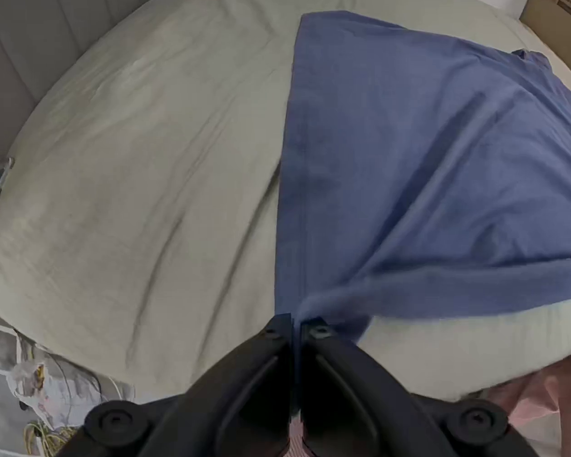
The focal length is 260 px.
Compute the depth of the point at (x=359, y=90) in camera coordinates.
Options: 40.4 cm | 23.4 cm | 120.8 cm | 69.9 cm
23.4 cm
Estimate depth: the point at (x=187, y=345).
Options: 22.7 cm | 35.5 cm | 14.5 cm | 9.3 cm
14.5 cm
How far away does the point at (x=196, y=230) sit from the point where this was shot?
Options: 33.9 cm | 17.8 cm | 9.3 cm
17.8 cm
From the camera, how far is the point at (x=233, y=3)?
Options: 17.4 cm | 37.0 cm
37.0 cm
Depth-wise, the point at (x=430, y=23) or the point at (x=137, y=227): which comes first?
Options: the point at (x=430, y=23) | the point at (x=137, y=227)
the point at (x=137, y=227)
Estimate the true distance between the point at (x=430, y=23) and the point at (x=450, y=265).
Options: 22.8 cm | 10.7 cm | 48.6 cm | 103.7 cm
48.6 cm
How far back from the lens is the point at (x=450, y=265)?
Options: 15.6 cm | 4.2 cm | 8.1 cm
15.6 cm
